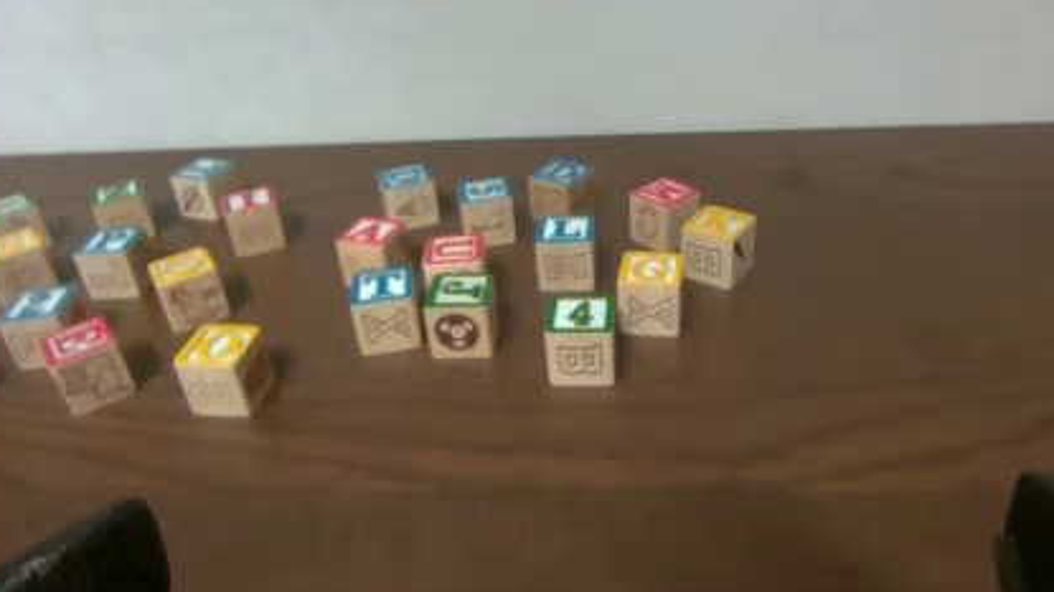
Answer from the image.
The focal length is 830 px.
A grasp on the cube at pixel (717, 232) requires a jaw opening of about 1.4 in.
The estimated width of the block at pixel (222, 364) is 1.6 in.
From the lens, the block at pixel (222, 364) is about 14.0 in away.
